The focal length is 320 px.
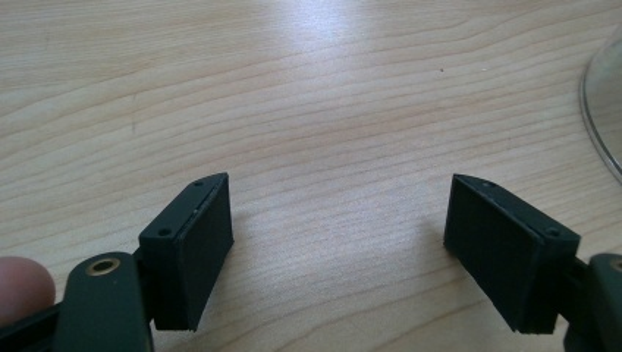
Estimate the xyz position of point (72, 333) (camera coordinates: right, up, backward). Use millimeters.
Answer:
(-35, -23, -47)

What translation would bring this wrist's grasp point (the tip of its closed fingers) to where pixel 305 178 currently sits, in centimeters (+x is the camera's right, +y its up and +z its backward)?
(-1.1, 0.7, -0.4)

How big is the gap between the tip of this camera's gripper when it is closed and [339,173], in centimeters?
1.0

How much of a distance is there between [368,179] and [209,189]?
2.33 inches

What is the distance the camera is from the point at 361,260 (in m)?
0.103

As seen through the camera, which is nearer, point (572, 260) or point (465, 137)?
point (572, 260)

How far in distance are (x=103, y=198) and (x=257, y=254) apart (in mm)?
61

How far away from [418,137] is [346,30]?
7.0cm

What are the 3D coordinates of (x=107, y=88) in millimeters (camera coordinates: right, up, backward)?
(-89, 39, -139)

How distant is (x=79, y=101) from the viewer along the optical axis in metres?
0.136

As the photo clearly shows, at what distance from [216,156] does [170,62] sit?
0.193 feet

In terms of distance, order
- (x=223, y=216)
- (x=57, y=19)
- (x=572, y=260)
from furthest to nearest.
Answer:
(x=57, y=19) → (x=223, y=216) → (x=572, y=260)

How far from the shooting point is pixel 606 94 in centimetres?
13.7

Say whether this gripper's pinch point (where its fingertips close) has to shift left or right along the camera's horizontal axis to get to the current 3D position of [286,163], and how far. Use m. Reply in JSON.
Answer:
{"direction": "left", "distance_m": 0.019}

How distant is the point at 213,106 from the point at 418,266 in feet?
0.331

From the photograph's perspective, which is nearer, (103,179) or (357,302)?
(357,302)

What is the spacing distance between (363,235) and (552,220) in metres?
0.054

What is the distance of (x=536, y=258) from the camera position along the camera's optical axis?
6.1 cm

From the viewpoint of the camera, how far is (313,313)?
9.5 cm

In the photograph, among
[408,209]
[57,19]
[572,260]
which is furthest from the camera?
[57,19]

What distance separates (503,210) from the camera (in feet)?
0.229

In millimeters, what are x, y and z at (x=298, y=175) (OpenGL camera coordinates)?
(-5, 0, -118)

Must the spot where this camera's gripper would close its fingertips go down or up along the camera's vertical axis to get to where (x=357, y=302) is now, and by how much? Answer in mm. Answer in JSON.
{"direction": "down", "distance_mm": 31}

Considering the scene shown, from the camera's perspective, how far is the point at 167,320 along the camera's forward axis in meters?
0.067

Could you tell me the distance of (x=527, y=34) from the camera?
15.6cm

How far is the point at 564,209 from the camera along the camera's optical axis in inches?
4.37

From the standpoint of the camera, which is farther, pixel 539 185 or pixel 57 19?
pixel 57 19
